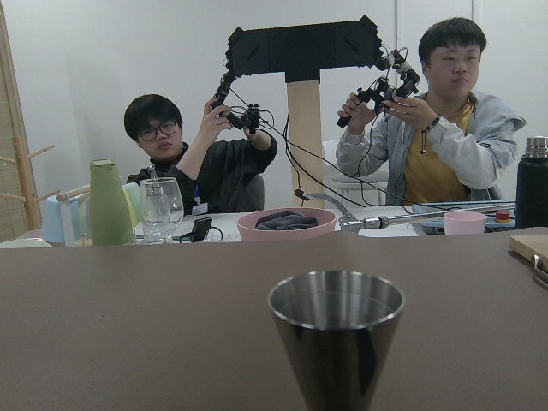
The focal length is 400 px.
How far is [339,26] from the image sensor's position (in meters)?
1.093

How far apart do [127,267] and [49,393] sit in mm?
262

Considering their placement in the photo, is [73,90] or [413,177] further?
[73,90]

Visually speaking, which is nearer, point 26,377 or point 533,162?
point 26,377

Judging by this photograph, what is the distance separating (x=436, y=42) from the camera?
116.4 cm

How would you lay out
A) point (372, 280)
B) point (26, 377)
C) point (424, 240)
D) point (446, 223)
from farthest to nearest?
point (446, 223), point (424, 240), point (26, 377), point (372, 280)

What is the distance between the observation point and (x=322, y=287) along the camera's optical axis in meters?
0.161

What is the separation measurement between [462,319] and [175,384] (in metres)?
0.243

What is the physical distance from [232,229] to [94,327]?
736 mm

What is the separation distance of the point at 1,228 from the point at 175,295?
164.3 cm

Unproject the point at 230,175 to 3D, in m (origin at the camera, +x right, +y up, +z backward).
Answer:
(-0.160, 0.119, -1.456)

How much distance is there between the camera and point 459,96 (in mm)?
1220

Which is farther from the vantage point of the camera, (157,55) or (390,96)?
(157,55)

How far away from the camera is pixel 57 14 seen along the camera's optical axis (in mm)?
2441

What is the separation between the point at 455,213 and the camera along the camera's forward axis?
803mm

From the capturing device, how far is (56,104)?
2551mm

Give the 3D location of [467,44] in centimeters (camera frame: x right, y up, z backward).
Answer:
(55.0, 46.3, -113.0)

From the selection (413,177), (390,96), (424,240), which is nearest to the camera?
(424,240)

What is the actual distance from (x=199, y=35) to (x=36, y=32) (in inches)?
40.79

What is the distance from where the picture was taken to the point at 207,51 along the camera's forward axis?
95.20 inches

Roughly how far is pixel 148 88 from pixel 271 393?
2.515m

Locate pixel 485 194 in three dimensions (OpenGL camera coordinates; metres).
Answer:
(0.669, 0.041, -1.265)

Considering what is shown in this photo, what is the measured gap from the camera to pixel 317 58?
3.671ft
